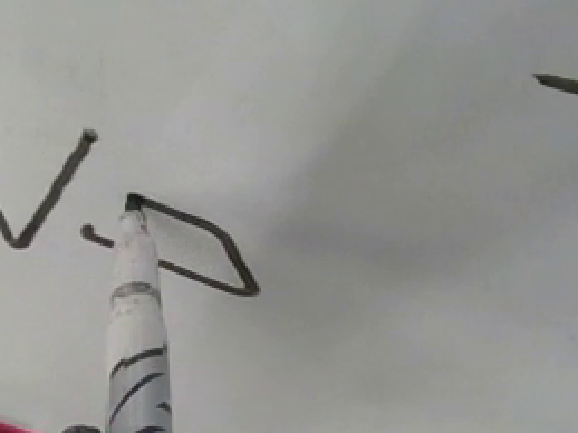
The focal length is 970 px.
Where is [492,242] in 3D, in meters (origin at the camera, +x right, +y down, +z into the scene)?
(0.033, 0.005, 0.166)

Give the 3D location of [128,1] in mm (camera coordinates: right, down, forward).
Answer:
(-24, -31, 145)

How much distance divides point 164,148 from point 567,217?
0.217 ft

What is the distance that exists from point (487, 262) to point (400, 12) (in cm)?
5.3

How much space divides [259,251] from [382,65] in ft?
0.174

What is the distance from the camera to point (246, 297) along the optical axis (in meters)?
0.198

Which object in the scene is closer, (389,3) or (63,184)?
(389,3)

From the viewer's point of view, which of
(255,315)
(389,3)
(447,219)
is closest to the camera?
(389,3)

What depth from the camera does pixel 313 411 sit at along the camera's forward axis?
229 millimetres

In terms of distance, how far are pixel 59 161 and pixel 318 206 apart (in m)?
0.049

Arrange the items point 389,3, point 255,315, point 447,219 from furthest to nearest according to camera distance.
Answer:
point 255,315
point 447,219
point 389,3

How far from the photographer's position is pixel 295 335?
205 millimetres

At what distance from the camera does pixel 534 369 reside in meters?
0.192

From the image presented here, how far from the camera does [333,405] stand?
0.224 metres

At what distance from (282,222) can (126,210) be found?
0.029 meters

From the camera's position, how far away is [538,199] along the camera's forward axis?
15.6 centimetres

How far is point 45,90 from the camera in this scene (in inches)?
6.45

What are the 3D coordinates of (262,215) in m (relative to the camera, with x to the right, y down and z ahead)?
(-0.005, 0.000, 0.176)

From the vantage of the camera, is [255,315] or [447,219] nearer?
[447,219]

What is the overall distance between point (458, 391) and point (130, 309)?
0.084 m

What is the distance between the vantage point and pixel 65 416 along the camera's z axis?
268 millimetres

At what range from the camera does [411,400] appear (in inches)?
8.38
